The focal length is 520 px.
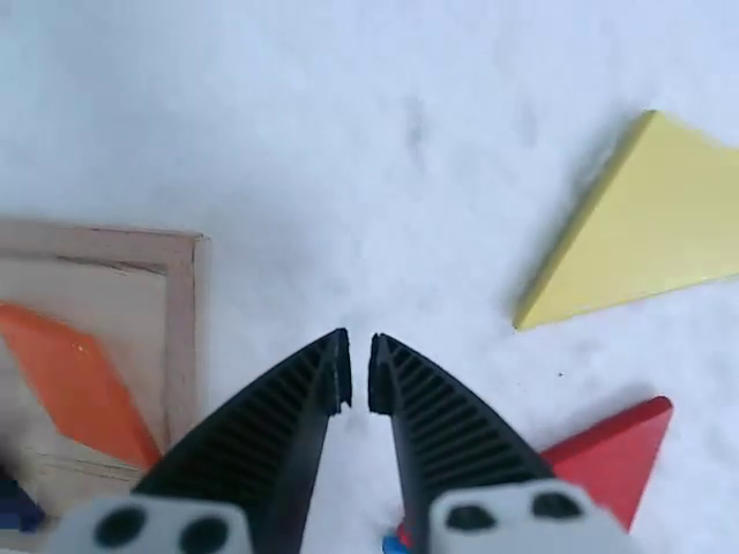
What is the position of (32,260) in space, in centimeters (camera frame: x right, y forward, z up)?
(-11.4, 17.0, 0.6)

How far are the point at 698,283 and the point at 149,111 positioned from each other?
0.169 metres

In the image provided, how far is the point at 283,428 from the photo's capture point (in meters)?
0.097

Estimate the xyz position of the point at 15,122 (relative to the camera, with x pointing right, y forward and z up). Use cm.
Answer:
(-11.5, 16.3, 4.9)

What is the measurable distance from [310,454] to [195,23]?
126 millimetres

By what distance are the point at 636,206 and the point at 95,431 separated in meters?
0.187

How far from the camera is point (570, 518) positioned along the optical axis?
0.075m

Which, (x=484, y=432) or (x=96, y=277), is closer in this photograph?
(x=484, y=432)

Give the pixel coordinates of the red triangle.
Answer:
(611, 456)

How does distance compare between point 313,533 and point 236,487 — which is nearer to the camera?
point 236,487

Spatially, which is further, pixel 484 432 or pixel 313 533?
pixel 313 533

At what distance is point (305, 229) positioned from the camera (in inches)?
6.39

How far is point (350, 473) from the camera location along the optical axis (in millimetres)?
178

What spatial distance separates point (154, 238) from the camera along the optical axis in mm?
164

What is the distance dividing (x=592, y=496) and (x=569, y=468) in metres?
0.013

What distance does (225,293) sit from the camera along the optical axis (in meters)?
0.170

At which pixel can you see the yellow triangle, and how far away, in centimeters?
[646, 218], 14.5 centimeters

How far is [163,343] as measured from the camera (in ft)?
0.570

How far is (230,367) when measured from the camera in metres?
0.176
